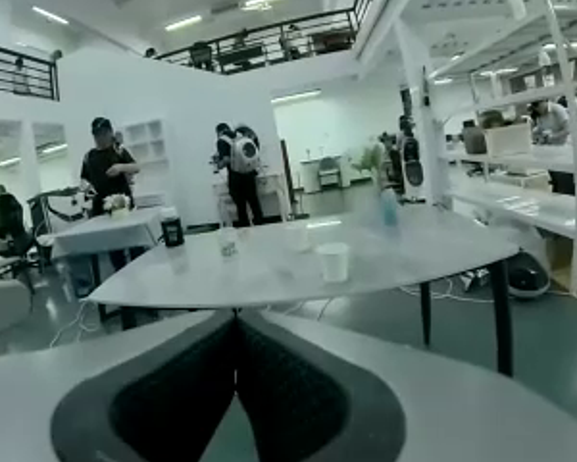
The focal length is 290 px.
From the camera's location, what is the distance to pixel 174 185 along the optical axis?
164.88 inches

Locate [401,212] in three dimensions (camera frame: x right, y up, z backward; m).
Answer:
(0.448, 0.063, -1.151)

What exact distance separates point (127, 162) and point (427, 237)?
7.891 feet

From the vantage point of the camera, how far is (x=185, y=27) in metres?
5.81

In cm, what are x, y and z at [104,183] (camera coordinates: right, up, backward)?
(-160.2, 36.6, -220.5)

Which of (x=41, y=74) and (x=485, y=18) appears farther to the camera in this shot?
(x=41, y=74)

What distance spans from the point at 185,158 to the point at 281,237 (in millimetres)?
3620

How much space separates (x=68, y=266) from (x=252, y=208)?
96.93 inches

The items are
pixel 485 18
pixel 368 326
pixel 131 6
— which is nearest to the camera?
pixel 368 326

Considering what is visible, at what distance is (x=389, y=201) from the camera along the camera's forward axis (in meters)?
1.01

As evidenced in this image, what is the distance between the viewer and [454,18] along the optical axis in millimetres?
3077

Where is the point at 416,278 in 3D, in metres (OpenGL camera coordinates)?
(0.278, -0.107, -0.636)

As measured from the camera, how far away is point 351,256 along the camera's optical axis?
2.661 feet

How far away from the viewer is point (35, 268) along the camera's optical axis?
10.821ft

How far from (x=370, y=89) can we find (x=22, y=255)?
22.342ft

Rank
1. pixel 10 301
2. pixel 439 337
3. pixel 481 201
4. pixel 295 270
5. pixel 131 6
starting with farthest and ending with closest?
pixel 131 6, pixel 481 201, pixel 439 337, pixel 295 270, pixel 10 301

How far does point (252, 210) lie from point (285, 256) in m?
3.01

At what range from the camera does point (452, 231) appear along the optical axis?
0.85m

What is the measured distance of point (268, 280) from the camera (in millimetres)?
755

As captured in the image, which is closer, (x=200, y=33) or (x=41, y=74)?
(x=41, y=74)

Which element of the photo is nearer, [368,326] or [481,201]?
[368,326]

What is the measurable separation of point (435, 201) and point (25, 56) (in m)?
6.60

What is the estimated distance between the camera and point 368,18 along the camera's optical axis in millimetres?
3557
